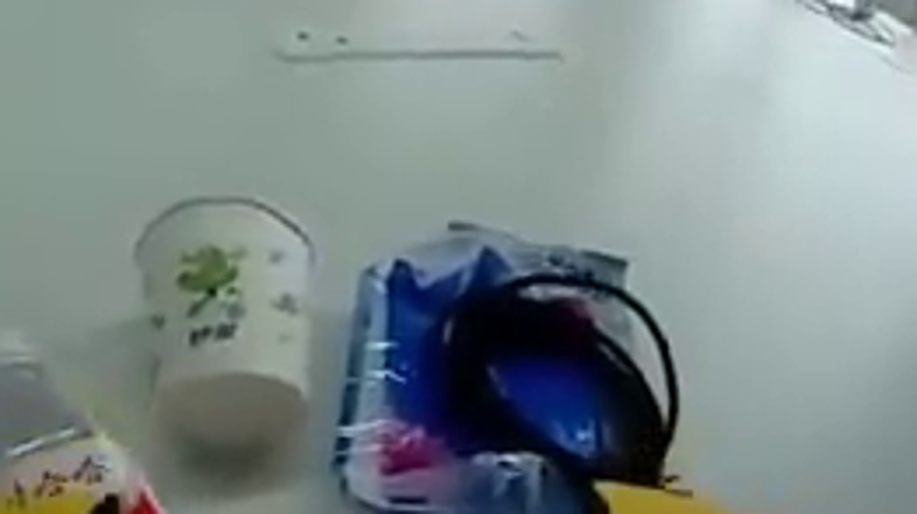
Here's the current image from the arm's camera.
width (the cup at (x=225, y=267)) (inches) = 2.2
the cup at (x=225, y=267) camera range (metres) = 0.265
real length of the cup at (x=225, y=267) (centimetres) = 9.7
